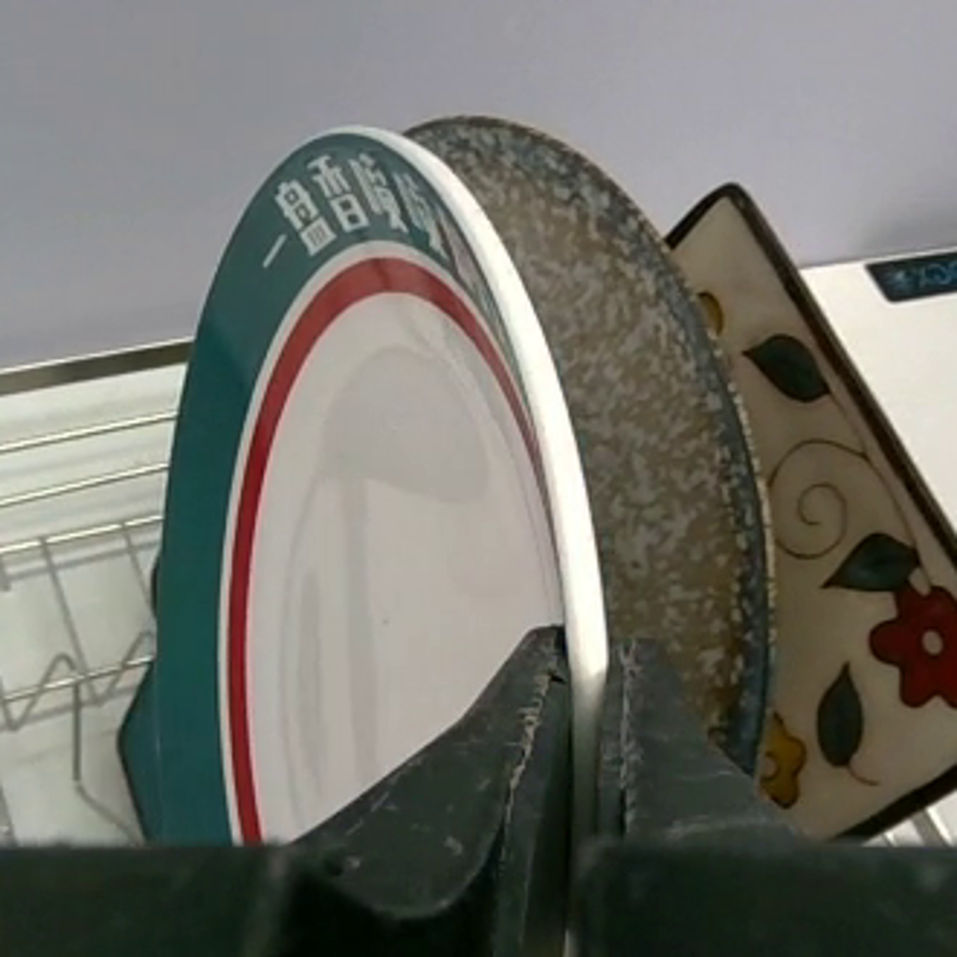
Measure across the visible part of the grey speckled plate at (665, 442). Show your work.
Real span ≈ 17.7 cm
Opposite edges: (517, 125), (762, 730)
Apparent span = √((762 - 517)² + (730 - 125)²) = 653 px
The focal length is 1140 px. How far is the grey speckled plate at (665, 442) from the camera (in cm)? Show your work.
Depth = focal length × real span / apparent span = 1140 × 17.7 / 653 = 30.9 cm
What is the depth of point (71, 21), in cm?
38.7
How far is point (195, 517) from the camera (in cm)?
27.9
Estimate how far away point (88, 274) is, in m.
0.492
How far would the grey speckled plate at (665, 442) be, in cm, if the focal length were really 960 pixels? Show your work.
Depth = focal length × real span / apparent span = 960 × 17.7 / 653 = 26.0 cm
